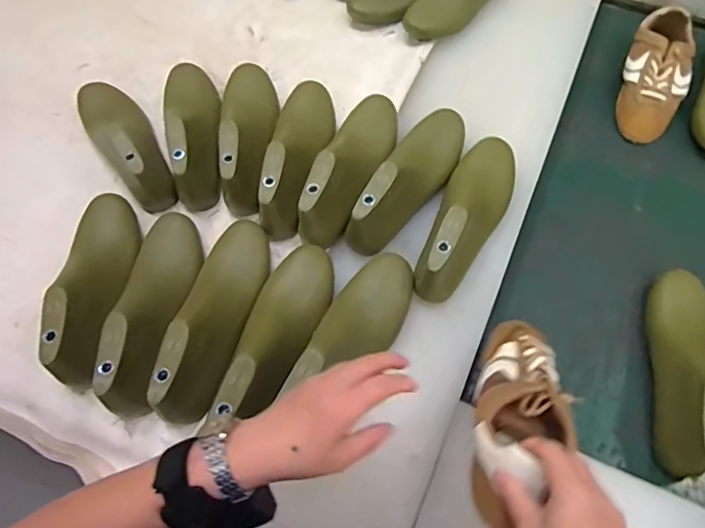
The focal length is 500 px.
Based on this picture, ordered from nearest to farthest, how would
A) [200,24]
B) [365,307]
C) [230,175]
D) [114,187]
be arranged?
[365,307], [230,175], [114,187], [200,24]

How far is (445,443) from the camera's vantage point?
57.1 cm

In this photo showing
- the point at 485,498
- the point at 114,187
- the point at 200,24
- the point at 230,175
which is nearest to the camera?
the point at 485,498

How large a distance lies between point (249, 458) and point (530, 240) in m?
0.525

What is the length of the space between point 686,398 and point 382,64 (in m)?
0.653

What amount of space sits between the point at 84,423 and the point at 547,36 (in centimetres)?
90.1

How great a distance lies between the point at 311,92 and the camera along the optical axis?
0.774m

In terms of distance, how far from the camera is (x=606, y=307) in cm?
68.2

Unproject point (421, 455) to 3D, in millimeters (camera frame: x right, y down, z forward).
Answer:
(78, 216, 562)

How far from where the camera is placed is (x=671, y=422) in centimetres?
56.8

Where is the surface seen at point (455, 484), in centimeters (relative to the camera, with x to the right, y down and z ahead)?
(11.5, 24.5, 55.4)

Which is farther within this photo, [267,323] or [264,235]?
[264,235]

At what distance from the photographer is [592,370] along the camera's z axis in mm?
640

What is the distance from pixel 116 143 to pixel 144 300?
221 mm

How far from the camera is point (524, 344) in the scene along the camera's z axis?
52.9 centimetres

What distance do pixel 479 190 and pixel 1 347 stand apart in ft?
2.074

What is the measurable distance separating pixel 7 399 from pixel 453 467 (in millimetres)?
535

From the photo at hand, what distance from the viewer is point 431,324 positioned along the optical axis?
2.083 feet

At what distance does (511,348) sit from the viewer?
0.530m

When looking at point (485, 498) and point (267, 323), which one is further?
point (267, 323)

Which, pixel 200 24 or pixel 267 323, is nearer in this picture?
pixel 267 323

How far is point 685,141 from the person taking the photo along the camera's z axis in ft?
2.609

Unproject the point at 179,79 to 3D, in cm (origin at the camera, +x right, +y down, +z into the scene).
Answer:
(-27.5, -29.5, 80.4)
